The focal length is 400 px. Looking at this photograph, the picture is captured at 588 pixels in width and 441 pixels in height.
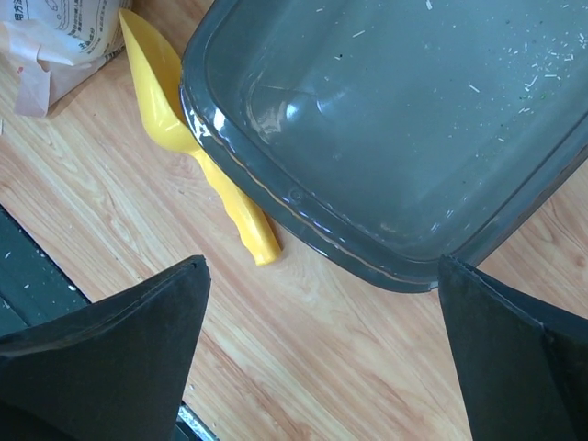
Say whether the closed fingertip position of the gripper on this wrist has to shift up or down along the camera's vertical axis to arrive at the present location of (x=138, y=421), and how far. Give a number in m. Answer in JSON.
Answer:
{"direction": "down", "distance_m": 0.032}

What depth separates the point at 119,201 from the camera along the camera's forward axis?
0.38m

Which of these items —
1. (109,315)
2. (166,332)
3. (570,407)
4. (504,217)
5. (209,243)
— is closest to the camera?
(570,407)

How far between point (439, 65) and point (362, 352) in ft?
0.86

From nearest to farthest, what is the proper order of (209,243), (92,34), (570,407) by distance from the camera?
(570,407)
(92,34)
(209,243)

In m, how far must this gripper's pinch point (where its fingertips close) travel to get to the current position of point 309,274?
0.21

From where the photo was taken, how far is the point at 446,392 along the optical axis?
35.4cm

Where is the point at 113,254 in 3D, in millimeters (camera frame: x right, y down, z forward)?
(-172, 33, 390)

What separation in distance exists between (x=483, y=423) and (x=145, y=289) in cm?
9.9

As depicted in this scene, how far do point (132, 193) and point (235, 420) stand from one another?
241mm

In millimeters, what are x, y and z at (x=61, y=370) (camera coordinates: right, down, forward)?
(-40, 26, 71)

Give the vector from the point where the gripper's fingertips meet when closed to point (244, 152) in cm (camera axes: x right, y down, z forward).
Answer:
(-3.4, -5.7, 8.5)

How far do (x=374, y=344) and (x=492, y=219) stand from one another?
180 millimetres

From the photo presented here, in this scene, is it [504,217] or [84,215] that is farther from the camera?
[84,215]

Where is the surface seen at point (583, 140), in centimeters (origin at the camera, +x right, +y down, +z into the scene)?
(17.7, -4.9, 22.6)

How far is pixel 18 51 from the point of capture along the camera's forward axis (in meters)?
0.31

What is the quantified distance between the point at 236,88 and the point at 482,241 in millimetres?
235

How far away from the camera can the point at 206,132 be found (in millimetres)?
244

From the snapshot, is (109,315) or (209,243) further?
(209,243)

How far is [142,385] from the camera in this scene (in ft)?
0.33

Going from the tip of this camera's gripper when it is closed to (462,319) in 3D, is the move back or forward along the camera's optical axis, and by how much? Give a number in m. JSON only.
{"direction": "back", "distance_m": 0.030}

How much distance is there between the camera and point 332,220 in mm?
234

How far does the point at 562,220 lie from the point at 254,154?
0.27 m

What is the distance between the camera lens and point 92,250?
39.3 cm

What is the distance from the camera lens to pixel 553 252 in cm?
32.3

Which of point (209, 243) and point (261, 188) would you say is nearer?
point (261, 188)

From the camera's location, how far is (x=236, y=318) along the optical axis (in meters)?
0.38
